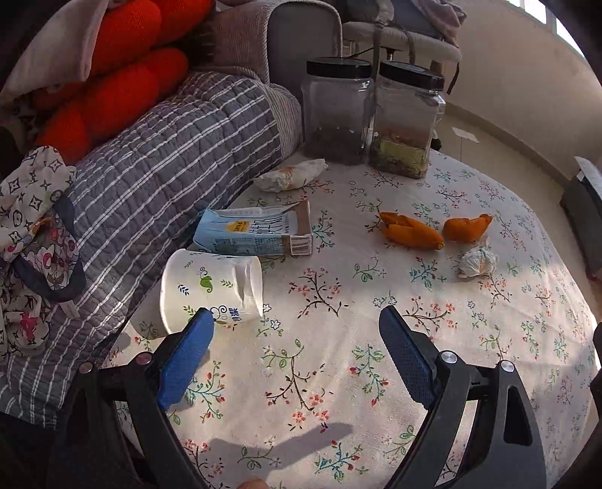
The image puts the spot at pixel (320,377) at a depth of 0.171 m.
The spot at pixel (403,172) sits 0.312 m from the camera.
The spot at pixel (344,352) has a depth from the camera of 0.182 m.
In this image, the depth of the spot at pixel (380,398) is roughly 0.155 m.
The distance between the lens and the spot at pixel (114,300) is 0.189 m.
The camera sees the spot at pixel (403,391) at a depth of 0.155 m.
